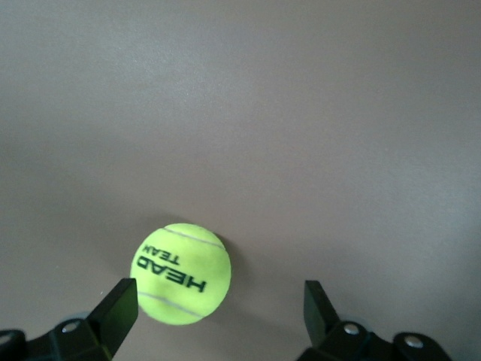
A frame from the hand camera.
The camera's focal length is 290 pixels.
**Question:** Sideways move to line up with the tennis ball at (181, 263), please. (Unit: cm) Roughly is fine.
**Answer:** left 3 cm

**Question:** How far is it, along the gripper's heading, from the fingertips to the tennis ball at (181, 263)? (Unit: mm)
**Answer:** around 27 mm

